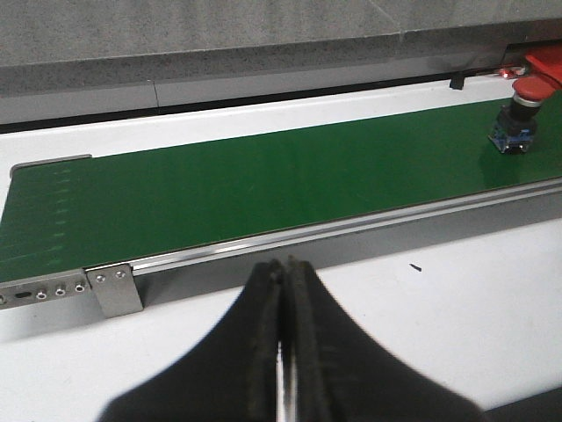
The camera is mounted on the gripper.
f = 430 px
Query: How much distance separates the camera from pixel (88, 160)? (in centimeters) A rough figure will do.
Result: 45
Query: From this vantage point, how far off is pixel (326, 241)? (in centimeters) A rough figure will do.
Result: 47
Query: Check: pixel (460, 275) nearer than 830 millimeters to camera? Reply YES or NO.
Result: YES
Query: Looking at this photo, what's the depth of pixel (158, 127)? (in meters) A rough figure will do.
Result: 0.62
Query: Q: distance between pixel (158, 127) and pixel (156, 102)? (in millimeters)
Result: 41
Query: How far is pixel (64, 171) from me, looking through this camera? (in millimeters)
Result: 438
